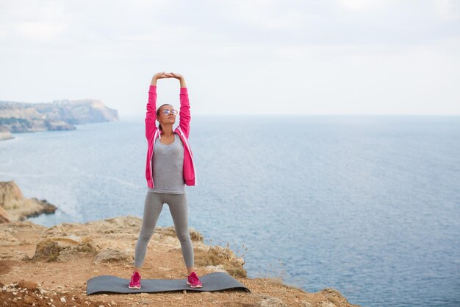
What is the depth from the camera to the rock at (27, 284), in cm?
541.4
